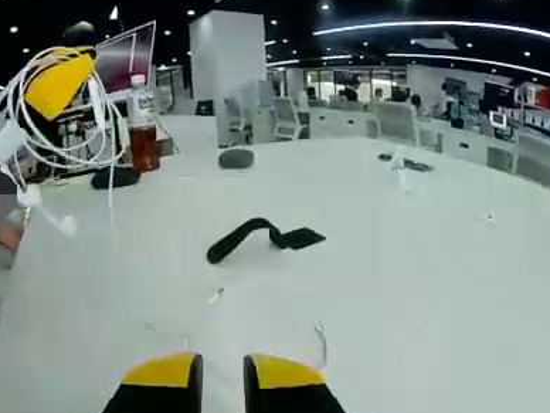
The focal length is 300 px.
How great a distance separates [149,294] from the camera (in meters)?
0.216

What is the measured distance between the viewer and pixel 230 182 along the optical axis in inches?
20.61

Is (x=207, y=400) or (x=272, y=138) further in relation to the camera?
(x=272, y=138)

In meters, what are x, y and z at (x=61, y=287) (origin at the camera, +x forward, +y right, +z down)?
(0.209, -0.187, 0.071)

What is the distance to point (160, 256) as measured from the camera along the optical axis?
274 millimetres

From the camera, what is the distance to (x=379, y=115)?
96.63 inches

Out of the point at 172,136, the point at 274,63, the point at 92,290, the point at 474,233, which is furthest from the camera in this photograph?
the point at 274,63

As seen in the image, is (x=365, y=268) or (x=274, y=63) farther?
(x=274, y=63)

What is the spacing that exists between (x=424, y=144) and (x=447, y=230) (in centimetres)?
239.9

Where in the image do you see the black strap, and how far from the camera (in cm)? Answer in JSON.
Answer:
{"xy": [233, 241], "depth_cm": 27.2}

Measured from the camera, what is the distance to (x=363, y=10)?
13.846 feet

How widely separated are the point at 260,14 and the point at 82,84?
5.570 meters

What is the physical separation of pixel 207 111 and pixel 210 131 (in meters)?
2.255

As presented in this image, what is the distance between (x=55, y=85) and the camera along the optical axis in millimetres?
136

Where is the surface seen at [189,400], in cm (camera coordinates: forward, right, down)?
(7.0, -2.2, 5.5)

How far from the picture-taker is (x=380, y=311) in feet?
0.682

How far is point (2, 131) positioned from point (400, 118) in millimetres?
2552

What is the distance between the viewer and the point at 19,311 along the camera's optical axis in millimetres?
167
